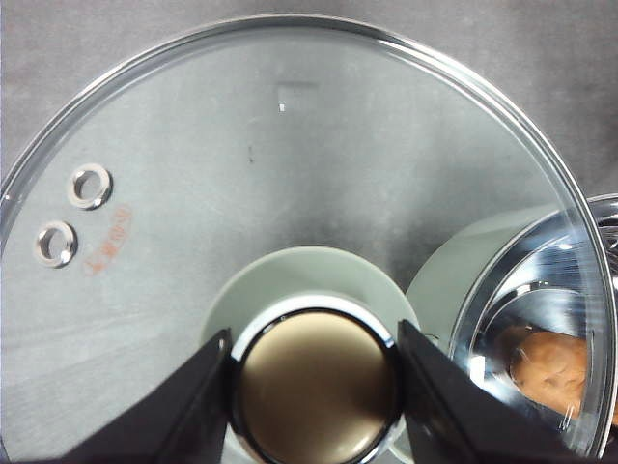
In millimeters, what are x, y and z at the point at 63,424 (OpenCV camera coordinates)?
(-212, 158, 360)

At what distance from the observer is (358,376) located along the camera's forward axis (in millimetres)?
106

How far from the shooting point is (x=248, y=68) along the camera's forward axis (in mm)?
405

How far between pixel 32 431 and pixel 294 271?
36.2 centimetres

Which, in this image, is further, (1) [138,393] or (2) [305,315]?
(1) [138,393]

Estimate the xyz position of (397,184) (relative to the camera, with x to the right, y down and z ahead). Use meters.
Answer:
(0.069, -0.043, 0.400)

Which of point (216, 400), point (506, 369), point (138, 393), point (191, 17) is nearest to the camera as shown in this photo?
point (216, 400)

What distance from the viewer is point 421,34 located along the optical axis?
0.417 m

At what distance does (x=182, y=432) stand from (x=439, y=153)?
14.45 inches

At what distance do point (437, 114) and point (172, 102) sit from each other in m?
0.243

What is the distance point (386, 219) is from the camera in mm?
396

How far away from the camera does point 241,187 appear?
15.43 inches

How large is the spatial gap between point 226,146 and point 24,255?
194mm

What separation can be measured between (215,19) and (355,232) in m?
0.236

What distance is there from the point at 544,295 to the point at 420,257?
10.5 cm

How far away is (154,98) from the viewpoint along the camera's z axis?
0.397 metres

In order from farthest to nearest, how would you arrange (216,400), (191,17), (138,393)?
(191,17)
(138,393)
(216,400)

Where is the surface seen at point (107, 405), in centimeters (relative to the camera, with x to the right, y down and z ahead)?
(-17.6, 14.4, 36.4)

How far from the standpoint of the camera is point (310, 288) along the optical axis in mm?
117

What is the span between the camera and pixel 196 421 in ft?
0.292

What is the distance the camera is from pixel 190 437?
3.40 inches

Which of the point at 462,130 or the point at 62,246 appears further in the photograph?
the point at 462,130

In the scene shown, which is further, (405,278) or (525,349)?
(405,278)
